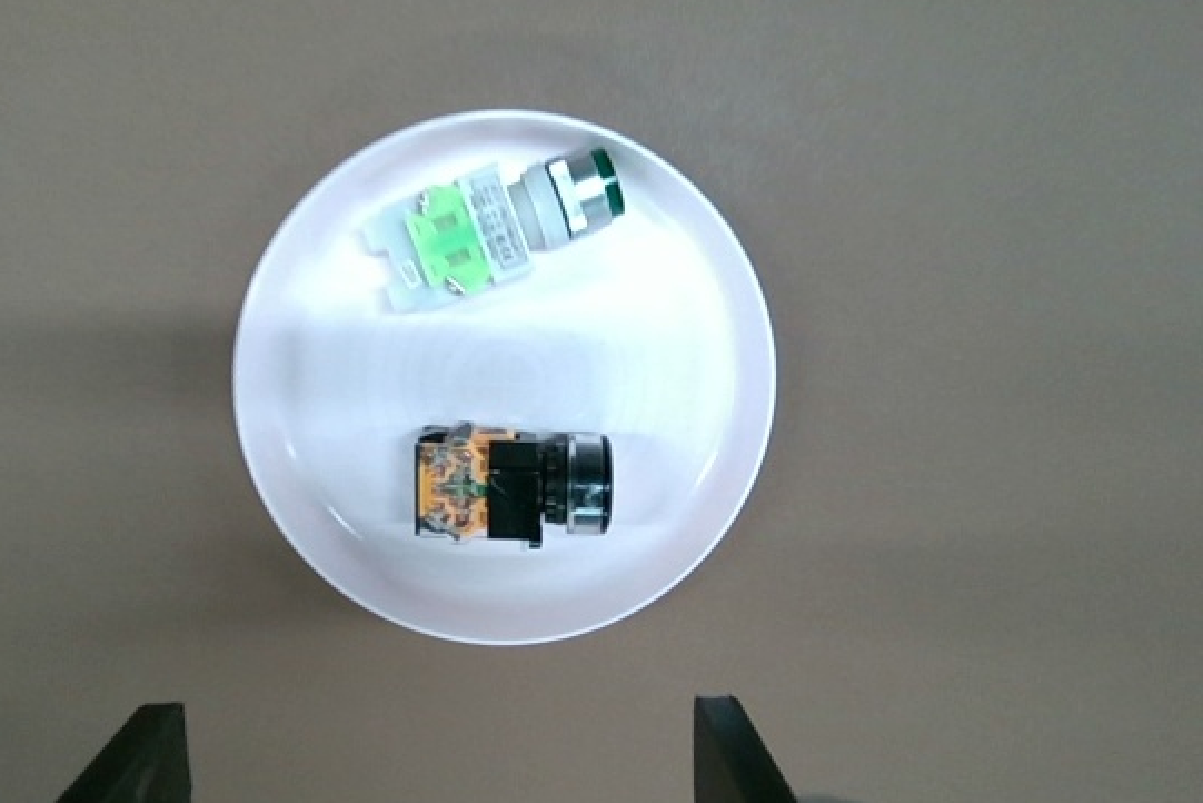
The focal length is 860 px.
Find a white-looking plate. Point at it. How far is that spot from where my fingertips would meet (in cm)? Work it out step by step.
Where the fingertips would meet: pixel (439, 715), depth: about 16.4 cm
White-looking plate: pixel (637, 336), depth: about 30.7 cm
Ahead = object depth - fingertip depth = 30.7 - 16.4 = 14.3 cm
Right of the fingertips: about 6.1 cm
Down from the fingertips: about -8.3 cm
Straight-line distance = sqrt(ahead^2 + right^2 + down^2) = sqrt(14.3^2 + 6.1^2 + (-8.3)^2) = 17.6 cm
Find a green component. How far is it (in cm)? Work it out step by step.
Location: (443, 230)
Edges: (427, 191), (466, 293)
Size in pixels = sqrt((466 - 427)^2 + (293 - 191)^2) = 109 px
Actual size: about 3.4 cm
Depth = focal length * actual size / size in pixels = 860 * 3.4 / 109 = 26.8 cm
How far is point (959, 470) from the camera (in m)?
0.318
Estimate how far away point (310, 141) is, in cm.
29.5
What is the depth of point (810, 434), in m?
0.315
